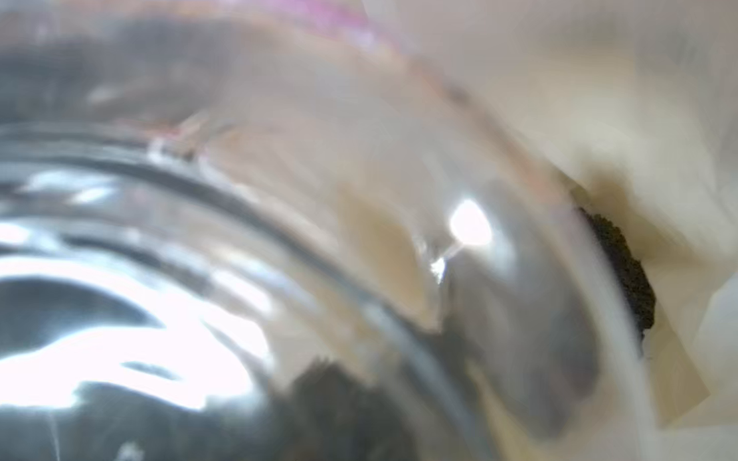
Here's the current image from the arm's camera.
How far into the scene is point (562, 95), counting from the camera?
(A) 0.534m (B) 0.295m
B
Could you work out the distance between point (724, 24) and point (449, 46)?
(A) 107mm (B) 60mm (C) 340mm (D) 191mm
A
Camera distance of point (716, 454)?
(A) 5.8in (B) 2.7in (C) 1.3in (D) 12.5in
A
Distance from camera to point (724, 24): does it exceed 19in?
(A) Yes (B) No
B
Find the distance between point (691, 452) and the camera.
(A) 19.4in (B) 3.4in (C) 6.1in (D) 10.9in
C
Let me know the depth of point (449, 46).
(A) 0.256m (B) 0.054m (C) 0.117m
A
